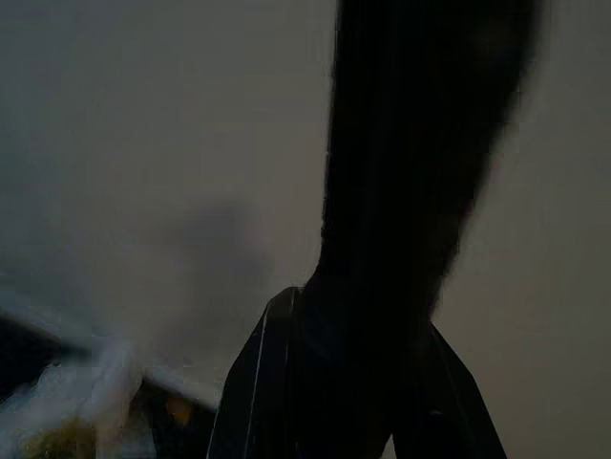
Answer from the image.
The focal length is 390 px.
Let me know the depth of the point at x=291, y=351. Measure in cm.
around 7.3 cm
Let me know the depth of the point at x=498, y=47. Measure in cm.
around 10.1 cm
Let me know the depth of the point at x=243, y=219. Measure in cm.
around 31.6 cm
Let me know the depth of the point at x=280, y=229. Measure in cm.
around 30.9 cm
